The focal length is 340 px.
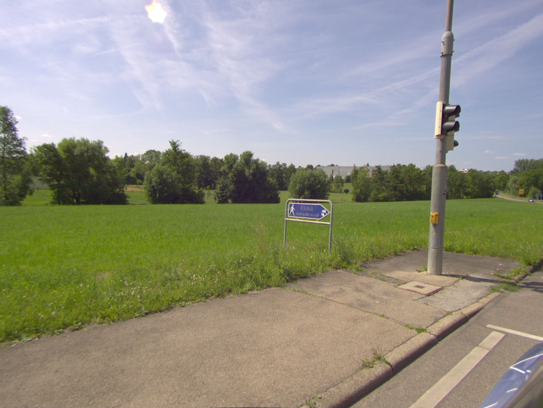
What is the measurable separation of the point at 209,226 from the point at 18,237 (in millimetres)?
7606

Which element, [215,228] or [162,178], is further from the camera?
[162,178]

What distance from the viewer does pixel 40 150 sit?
54165 mm

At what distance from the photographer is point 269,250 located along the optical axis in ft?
23.2

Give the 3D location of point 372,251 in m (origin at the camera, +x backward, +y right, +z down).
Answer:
(-7.94, 2.31, 1.05)

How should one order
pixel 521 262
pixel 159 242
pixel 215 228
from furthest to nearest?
pixel 215 228
pixel 159 242
pixel 521 262

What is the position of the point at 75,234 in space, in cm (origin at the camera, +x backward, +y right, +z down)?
(-1273, -768, 117)

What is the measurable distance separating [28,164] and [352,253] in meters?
66.4

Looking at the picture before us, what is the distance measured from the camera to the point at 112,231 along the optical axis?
46.8ft

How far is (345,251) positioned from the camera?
23.1 ft

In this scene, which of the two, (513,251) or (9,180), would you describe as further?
(9,180)

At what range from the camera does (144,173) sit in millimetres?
70618

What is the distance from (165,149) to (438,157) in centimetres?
7267

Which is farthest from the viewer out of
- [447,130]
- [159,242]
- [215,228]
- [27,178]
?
[27,178]

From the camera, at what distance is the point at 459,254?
28.1 feet

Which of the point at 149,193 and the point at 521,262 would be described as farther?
the point at 149,193

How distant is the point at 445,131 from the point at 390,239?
420cm

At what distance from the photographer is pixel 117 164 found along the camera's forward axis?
6845 cm

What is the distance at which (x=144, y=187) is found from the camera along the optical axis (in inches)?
2793

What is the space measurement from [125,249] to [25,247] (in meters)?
3.05

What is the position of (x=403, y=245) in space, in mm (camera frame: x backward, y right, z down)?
(-8848, 3353, 1029)

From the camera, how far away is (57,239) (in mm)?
12146

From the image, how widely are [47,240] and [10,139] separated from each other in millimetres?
57013
